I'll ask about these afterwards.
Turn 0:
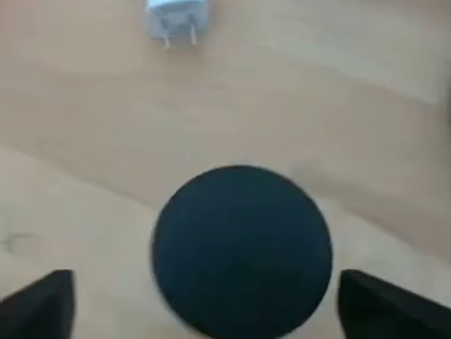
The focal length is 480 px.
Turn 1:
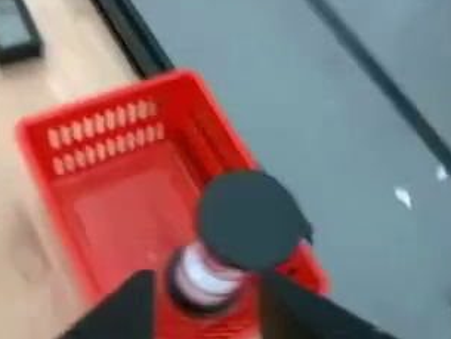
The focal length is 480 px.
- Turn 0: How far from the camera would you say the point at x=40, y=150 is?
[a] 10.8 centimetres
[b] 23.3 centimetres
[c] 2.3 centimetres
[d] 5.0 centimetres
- [b]
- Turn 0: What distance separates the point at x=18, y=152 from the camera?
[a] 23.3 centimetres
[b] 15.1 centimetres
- [a]
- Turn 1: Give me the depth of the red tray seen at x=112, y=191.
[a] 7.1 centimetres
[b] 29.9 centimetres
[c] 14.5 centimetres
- [b]
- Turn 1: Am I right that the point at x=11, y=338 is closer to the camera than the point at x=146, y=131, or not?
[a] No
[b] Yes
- [b]
